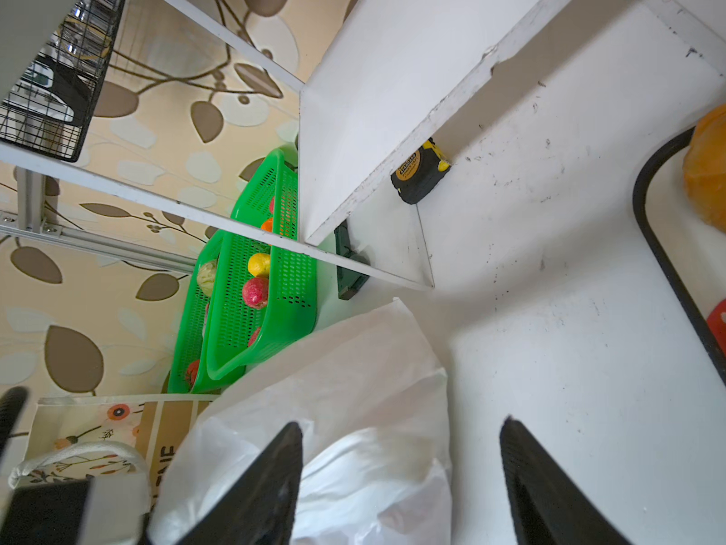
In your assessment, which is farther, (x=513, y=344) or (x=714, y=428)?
(x=513, y=344)

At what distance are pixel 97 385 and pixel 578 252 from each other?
37.19 inches

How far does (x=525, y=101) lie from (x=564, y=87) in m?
0.037

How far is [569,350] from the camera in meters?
0.218

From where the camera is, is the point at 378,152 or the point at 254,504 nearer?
the point at 254,504

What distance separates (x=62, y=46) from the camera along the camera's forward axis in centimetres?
33.3

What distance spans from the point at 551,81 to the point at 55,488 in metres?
0.435

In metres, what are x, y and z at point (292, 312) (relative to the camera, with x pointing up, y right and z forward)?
(-0.058, -0.104, 0.491)

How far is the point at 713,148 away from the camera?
0.143m

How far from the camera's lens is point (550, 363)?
227 mm

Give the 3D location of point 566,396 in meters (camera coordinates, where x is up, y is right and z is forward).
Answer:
(-0.087, 0.154, 0.214)

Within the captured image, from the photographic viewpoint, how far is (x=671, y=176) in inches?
7.16

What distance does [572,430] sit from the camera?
20.6cm

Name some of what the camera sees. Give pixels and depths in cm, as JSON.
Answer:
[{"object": "dark-rimmed tray", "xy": [678, 226], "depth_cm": 17.5}]

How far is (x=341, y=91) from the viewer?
0.259m

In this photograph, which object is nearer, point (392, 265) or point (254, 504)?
point (254, 504)

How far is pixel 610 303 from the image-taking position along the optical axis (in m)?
0.202

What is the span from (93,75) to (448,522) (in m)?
0.529
